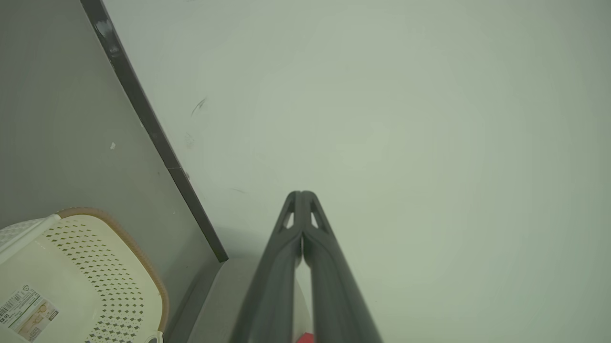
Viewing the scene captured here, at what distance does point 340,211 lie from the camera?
67.8 centimetres

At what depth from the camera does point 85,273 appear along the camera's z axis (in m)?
0.396

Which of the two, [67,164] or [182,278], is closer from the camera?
[67,164]

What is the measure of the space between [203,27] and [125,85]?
25.1cm

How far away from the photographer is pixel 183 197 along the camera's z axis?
0.714m

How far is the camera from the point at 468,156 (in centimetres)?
53.5

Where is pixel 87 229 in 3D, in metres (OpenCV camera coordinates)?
(-0.336, 0.100, 0.343)

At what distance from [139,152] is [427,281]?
972 millimetres

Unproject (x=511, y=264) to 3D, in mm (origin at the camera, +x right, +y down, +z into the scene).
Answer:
(656, 316, 705)

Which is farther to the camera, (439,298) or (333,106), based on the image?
(439,298)

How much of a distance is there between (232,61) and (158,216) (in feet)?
1.460

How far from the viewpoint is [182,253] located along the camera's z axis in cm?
68.5

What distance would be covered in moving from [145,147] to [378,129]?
0.586 metres

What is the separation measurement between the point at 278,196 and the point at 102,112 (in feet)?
1.498

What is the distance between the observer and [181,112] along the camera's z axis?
22.38 inches

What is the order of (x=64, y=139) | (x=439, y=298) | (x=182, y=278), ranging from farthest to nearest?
(x=439, y=298), (x=182, y=278), (x=64, y=139)

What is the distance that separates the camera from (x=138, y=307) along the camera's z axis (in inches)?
16.41

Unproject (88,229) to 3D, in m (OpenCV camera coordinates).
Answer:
(-0.335, 0.100, 0.343)

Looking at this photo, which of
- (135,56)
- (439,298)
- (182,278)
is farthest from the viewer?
(439,298)

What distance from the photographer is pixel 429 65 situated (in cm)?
45.3

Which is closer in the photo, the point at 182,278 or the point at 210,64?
the point at 210,64

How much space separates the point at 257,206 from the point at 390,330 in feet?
2.828

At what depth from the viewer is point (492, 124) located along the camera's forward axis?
487 mm
